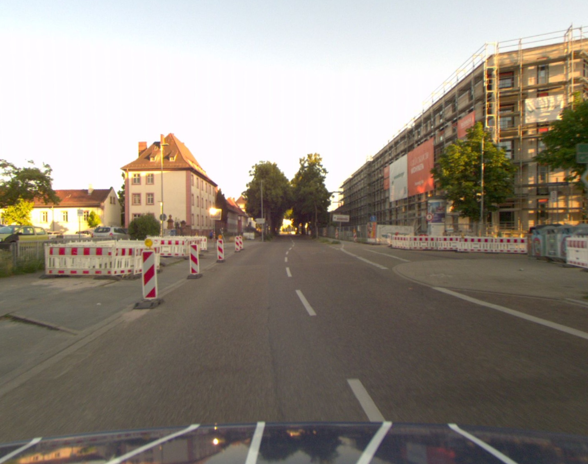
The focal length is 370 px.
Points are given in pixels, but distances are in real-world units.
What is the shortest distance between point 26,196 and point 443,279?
48.3ft

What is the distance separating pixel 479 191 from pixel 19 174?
30099 millimetres

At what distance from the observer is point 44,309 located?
7.53 metres

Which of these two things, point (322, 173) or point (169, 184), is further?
point (322, 173)

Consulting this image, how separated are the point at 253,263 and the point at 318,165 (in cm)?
5980

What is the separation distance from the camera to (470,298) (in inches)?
351

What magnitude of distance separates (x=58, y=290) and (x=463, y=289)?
10.9 metres

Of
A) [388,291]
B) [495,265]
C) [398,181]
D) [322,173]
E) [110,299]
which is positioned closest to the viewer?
[110,299]

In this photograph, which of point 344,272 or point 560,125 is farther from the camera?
point 560,125

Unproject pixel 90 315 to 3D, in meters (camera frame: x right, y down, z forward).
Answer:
(-4.20, 1.71, 7.30)

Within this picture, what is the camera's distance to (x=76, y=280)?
12.3m

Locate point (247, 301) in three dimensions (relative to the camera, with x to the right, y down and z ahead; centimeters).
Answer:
(-116, 168, 899)

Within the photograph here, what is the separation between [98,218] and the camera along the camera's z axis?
176 ft

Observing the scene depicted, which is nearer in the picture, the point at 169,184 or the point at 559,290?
the point at 559,290

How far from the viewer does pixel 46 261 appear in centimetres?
1372

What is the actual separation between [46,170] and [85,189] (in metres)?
54.9

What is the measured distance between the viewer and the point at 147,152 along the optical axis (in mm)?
61433

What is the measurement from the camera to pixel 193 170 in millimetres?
60069

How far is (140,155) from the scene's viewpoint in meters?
62.7

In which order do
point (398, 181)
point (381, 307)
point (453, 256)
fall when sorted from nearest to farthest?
point (381, 307) < point (453, 256) < point (398, 181)

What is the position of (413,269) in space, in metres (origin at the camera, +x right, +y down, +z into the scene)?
(4.54, 1.46, 15.02)

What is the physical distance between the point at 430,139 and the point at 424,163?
2.99m

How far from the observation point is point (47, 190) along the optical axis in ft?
41.5
